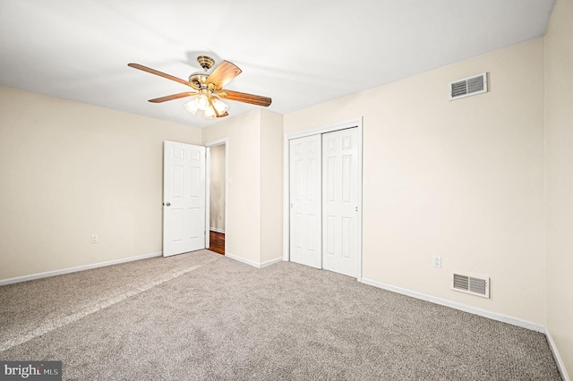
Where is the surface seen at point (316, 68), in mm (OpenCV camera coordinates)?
(321, -1310, 2486)

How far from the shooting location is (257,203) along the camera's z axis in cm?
372

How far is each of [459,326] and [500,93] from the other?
2.15 metres

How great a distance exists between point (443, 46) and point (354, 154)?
1.48 m

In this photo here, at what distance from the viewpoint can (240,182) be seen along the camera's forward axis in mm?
4035

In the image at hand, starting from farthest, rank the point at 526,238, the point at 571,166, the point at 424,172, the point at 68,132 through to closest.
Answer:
1. the point at 68,132
2. the point at 424,172
3. the point at 526,238
4. the point at 571,166

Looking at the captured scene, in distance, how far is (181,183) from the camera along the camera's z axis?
14.6 feet

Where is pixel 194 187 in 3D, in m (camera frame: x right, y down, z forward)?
(-1.83, -0.06, 4.62)

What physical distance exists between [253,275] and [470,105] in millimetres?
3234

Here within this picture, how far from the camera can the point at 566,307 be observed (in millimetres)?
1493

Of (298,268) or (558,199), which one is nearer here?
(558,199)

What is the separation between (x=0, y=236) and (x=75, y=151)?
4.44 ft

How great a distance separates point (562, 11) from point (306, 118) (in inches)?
105

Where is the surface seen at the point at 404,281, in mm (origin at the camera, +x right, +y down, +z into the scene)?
(1376, 1062, 2711)

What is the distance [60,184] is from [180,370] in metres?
3.35

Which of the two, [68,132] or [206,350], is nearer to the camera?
[206,350]

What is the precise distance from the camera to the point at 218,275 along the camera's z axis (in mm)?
3307

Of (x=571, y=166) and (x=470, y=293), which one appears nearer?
(x=571, y=166)

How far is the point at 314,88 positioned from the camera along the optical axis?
2980mm

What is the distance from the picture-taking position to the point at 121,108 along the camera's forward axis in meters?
3.72

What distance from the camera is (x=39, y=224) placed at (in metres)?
3.16

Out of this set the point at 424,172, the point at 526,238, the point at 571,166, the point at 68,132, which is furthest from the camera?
the point at 68,132

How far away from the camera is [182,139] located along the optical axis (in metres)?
4.63
